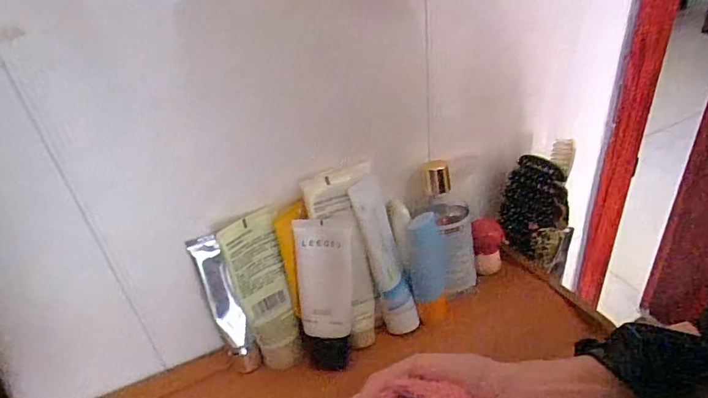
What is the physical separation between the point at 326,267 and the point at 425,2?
284mm

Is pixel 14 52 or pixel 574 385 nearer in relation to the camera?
pixel 14 52

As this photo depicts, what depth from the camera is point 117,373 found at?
0.419 meters

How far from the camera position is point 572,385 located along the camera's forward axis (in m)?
0.310

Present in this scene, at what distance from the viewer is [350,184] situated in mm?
417

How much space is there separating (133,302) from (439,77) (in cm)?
44.3

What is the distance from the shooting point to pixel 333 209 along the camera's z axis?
0.410m

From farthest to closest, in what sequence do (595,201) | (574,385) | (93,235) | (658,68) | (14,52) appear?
(595,201) → (658,68) → (93,235) → (574,385) → (14,52)

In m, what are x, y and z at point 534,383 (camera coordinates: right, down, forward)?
(0.119, 0.121, 0.307)

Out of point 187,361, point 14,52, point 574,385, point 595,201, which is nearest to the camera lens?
point 14,52

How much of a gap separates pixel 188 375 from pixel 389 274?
0.691ft

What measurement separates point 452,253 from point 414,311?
6.7cm

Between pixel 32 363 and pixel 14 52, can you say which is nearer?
pixel 14 52

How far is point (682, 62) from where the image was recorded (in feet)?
1.899

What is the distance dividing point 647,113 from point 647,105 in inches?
0.54

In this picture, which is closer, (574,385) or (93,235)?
(574,385)

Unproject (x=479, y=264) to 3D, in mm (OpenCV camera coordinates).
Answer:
(136, 71, 507)

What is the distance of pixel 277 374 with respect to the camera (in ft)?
1.413

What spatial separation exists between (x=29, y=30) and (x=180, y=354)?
295mm

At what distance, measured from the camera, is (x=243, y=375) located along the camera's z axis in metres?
0.431

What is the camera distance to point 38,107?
30.3cm

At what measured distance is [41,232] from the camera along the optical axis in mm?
341

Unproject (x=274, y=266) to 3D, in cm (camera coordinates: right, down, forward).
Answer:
(-7.1, 6.0, 41.6)
